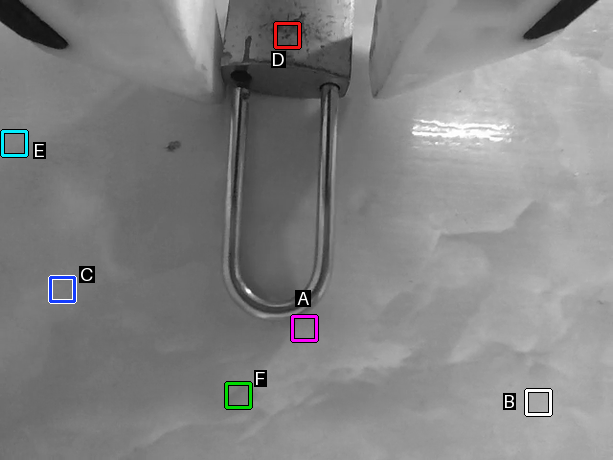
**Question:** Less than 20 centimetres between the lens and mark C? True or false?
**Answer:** true

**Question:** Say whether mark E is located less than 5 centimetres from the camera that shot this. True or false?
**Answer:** false

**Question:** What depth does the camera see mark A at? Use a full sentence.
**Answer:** In this image, the depth of mark A is roughly 8.2 centimetres.

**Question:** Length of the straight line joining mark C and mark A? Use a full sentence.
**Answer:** Mark C and mark A are 5.3 centimetres apart.

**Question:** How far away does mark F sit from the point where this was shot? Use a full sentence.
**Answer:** Mark F appears at a camera distance of 7.8 centimetres.

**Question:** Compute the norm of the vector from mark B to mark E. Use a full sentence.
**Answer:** The distance of mark B from mark E is about 13.4 centimetres.

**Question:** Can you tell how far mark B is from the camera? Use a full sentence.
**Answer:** Measured from the camera, mark B is 8.2 centimetres away.

